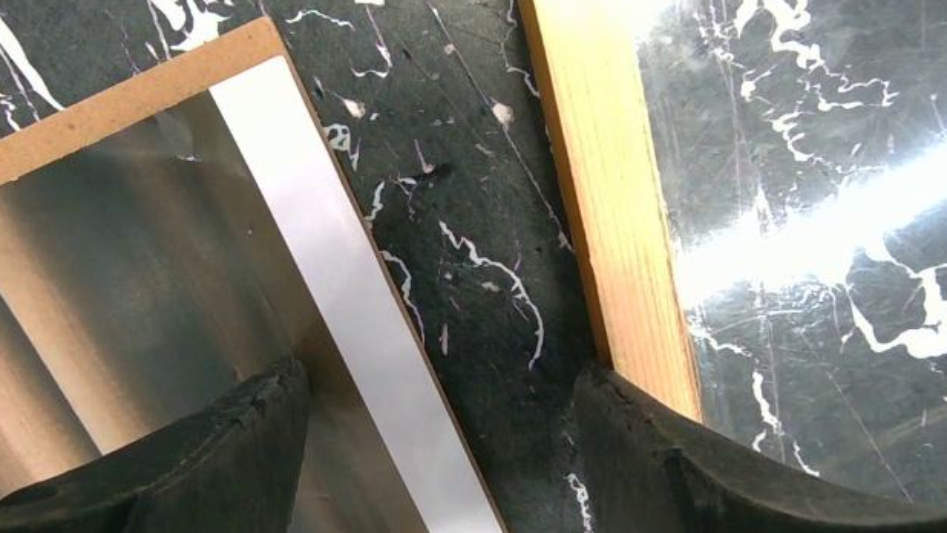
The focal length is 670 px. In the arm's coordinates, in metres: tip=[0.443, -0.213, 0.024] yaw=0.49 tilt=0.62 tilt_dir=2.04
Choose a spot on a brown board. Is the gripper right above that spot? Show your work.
Brown board: at (42, 134)
Going straight down, the gripper lands at: (438, 366)
Offset right in the picture ≈ -0.082 m
Offset up in the picture ≈ 0.052 m
Picture right, in the arm's axes = (cos(yaw), sin(yaw)) = (cos(0.49), sin(0.49)) = (0.882, 0.471)
Picture up, in the arm's axes = (-sin(yaw), cos(yaw)) = (-0.471, 0.882)
Move = offset right × picture right + offset up × picture up = -0.082 × (0.882, 0.471) + 0.052 × (-0.471, 0.882) = (-0.097, 0.007) m
Target = tip + move = (0.443, -0.213) + (-0.097, 0.007) = (0.346, -0.206) m
Distance to move = √((-0.097)² + 0.007²) = 0.097 m
Lined up (within 0.02 m)? 0.097 ≥ 0.02, so no
